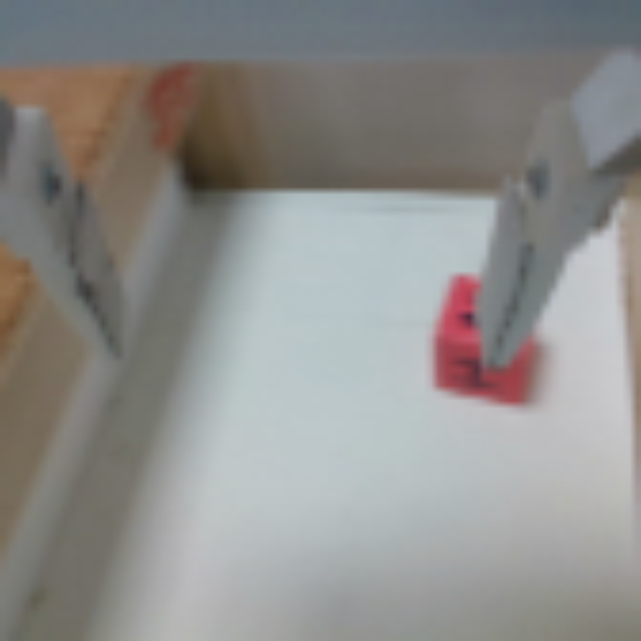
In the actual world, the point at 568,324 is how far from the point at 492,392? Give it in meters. The point at 492,392 lies at a distance from the point at 568,324 of about 0.053 m.
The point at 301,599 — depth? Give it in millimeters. From where the picture was taken, the point at 301,599 is about 283 mm away.
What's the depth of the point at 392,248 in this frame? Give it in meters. Relative to the camera, the point at 392,248 sits at a depth of 0.382 m.
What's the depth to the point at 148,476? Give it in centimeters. From the viewpoint of this photo, the point at 148,476 is 31.8 cm away.
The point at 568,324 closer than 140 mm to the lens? No.
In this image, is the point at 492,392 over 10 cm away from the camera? Yes.
